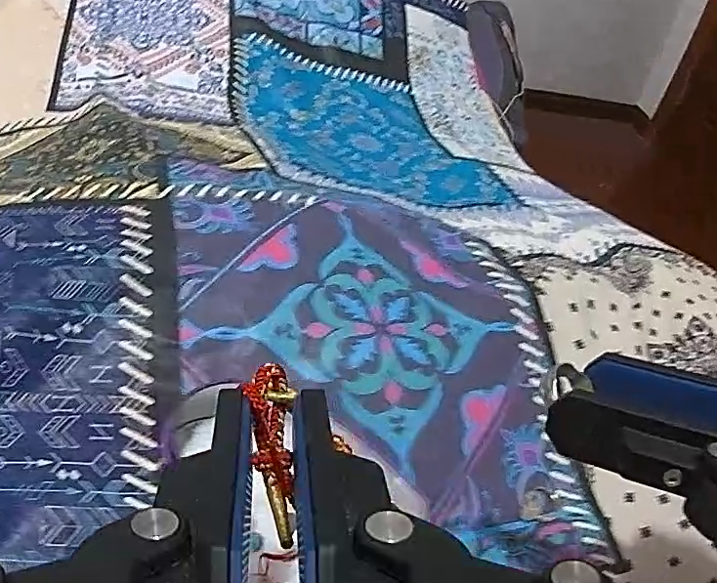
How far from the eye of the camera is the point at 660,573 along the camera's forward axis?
252mm

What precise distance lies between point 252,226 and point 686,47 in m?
2.19

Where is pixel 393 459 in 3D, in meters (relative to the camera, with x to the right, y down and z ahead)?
(0.016, 0.074, 0.258)

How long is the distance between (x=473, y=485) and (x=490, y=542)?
1.13 inches

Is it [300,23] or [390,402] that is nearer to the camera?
[390,402]

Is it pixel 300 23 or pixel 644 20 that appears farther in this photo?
pixel 644 20

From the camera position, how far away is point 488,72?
1.49 metres

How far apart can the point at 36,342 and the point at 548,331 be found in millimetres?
265

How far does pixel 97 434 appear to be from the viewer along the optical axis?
0.703ft

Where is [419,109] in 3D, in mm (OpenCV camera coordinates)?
(74, -208, 672)

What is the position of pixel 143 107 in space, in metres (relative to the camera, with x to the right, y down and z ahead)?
(-0.182, -0.158, 0.474)

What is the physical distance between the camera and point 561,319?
1.106ft

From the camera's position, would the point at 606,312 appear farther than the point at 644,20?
No

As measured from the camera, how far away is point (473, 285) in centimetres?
33.4

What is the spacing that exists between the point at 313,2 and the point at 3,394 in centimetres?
59.6

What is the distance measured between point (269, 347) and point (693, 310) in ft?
0.94

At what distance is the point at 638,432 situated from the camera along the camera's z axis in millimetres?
135

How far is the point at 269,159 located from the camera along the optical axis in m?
0.40

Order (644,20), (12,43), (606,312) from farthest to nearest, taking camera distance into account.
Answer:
(644,20)
(12,43)
(606,312)

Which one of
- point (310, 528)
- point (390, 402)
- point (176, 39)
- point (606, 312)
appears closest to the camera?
point (310, 528)

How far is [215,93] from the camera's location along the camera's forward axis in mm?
535

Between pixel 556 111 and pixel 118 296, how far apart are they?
202.9 cm

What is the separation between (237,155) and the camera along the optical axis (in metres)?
0.39
